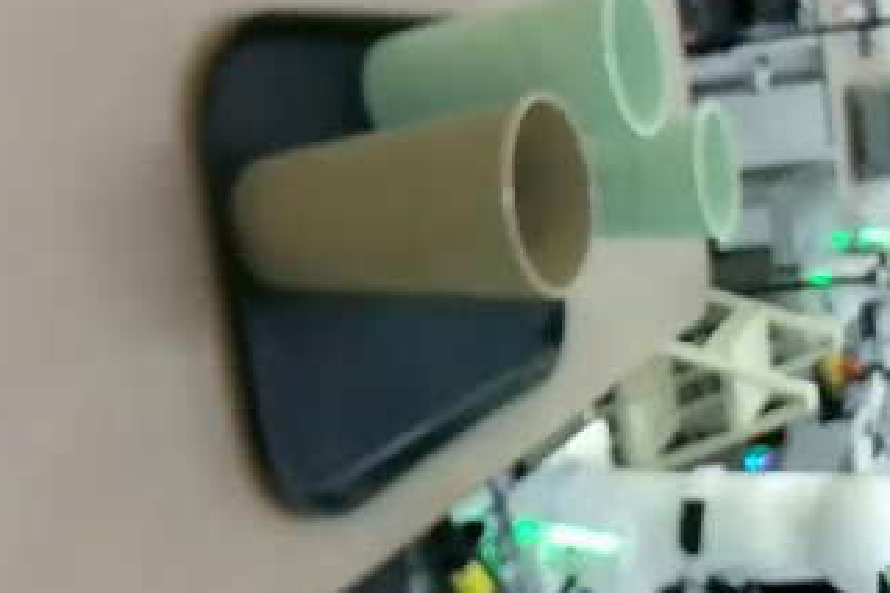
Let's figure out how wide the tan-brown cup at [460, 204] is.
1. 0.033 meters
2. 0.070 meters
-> 2
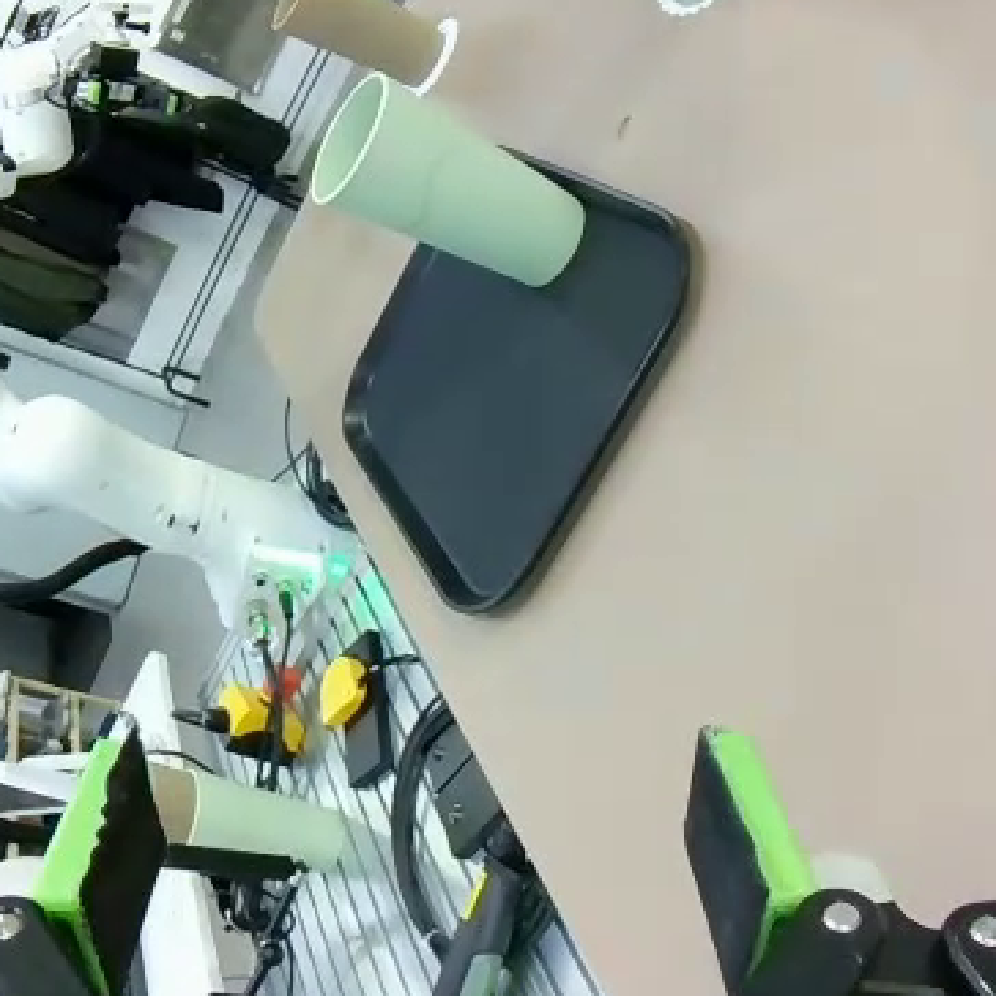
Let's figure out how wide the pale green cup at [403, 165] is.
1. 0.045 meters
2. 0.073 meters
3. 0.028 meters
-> 2
